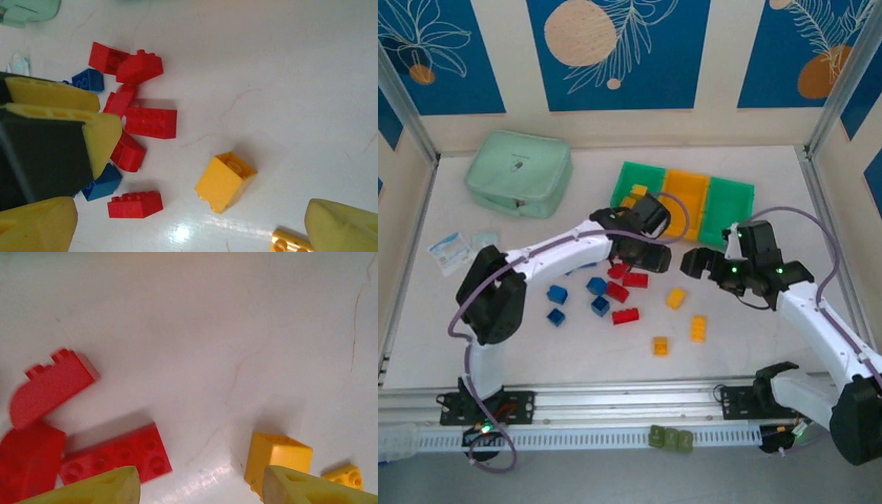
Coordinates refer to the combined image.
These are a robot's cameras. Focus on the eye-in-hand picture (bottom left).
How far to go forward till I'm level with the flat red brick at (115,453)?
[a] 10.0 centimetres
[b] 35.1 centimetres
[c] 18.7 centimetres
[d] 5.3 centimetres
d
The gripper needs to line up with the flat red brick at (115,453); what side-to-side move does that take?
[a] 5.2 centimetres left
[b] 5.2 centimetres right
a
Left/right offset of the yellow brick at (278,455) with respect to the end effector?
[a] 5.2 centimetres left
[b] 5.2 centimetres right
b
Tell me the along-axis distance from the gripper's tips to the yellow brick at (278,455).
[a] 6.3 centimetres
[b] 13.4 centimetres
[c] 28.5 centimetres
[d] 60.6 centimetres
a
